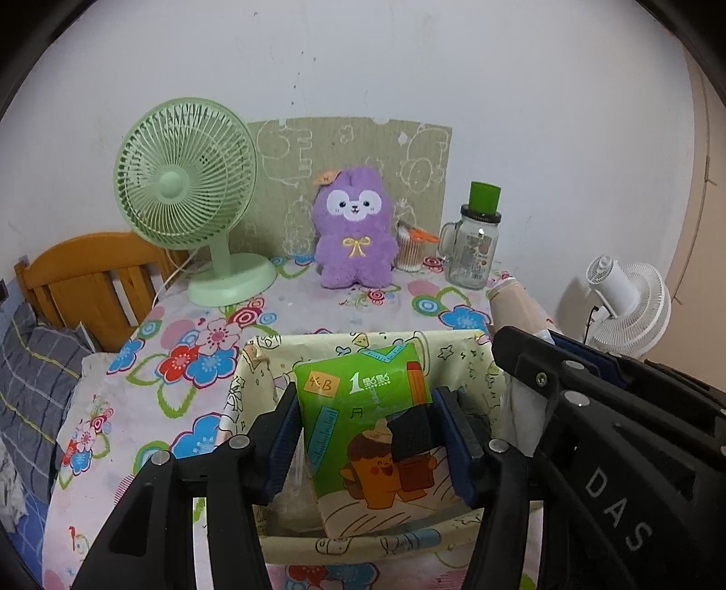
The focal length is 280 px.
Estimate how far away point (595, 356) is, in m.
0.083
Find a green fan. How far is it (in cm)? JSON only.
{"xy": [185, 173], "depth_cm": 24.9}
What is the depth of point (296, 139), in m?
0.429
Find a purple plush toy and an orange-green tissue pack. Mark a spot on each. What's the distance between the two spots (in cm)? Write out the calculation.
Purple plush toy: at (356, 248), depth: about 43.0 cm
Orange-green tissue pack: at (346, 396), depth: about 10.1 cm
Difference in the image plane: about 13.7 cm
Depth difference = 43.0 - 10.1 = 32.9 cm
Total distance = sqrt(difference in the image plane^2 + depth difference^2) = sqrt(13.7^2 + 32.9^2) = 35.6 cm
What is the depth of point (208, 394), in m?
0.270
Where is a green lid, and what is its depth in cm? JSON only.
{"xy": [482, 195], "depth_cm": 39.0}
